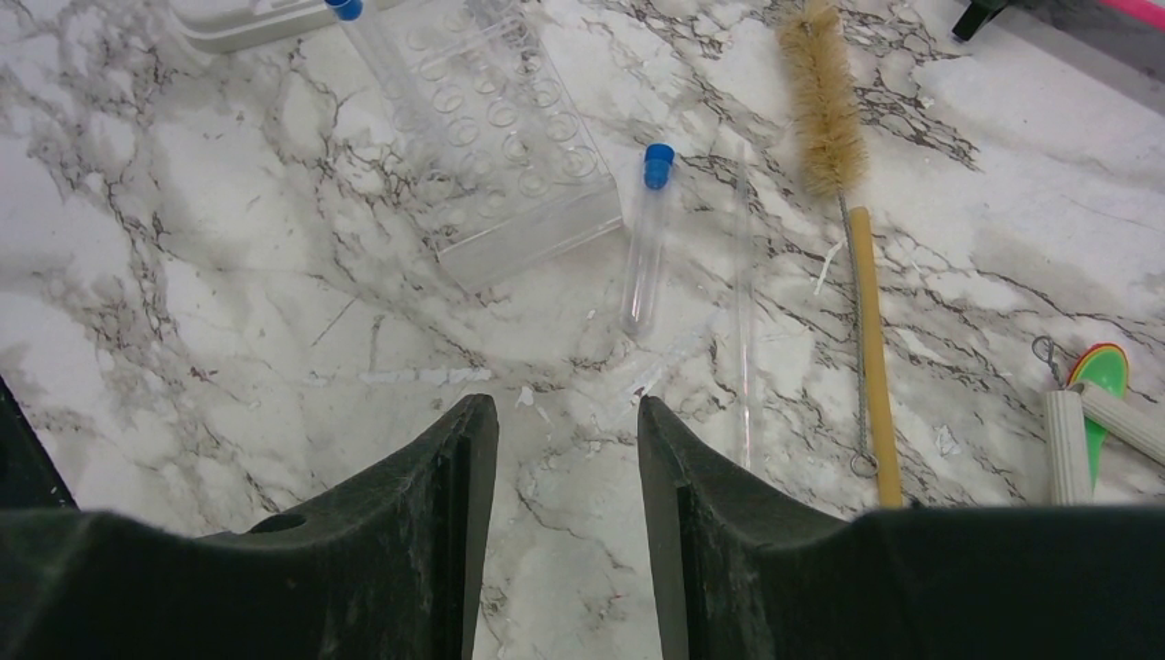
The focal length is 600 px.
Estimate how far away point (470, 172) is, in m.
0.280
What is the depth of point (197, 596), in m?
0.041
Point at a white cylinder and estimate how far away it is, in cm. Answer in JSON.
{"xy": [1061, 402], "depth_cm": 19.6}
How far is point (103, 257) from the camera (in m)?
0.298
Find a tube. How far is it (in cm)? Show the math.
Position in the image: (640, 285)
Opposite edges: (634, 338), (660, 145)
Apparent size = √((660 − 634)² + (338 − 145)²) = 195 px
True size ≈ 8.4 cm
Distance = focal length × true size ÷ apparent size = 600 × 8.4 ÷ 195 = 25.8 cm
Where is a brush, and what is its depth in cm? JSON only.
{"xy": [827, 123], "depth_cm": 24.6}
